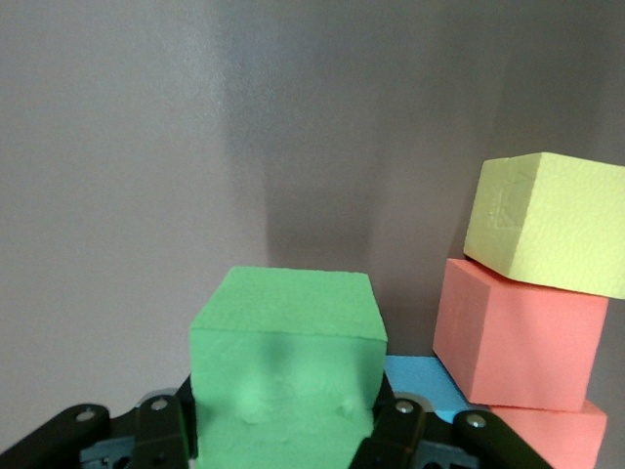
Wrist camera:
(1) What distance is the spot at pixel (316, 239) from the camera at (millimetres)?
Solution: 231
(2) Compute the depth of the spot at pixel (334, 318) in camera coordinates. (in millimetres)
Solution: 123
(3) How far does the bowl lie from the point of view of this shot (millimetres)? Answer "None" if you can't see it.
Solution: None
